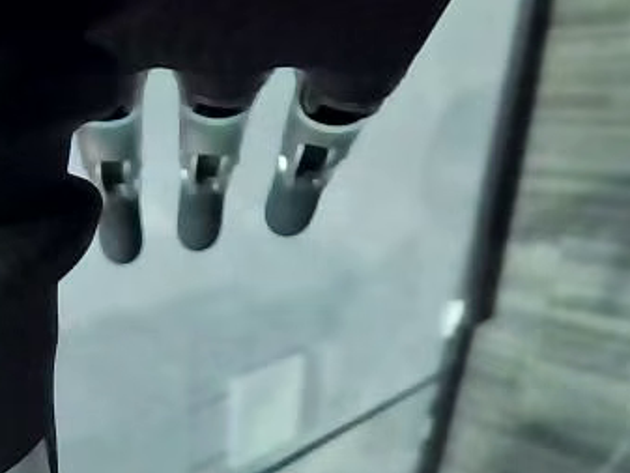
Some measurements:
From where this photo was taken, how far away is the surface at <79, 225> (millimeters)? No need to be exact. 61
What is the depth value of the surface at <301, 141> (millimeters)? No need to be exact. 139
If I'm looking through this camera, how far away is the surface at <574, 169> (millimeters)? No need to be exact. 702
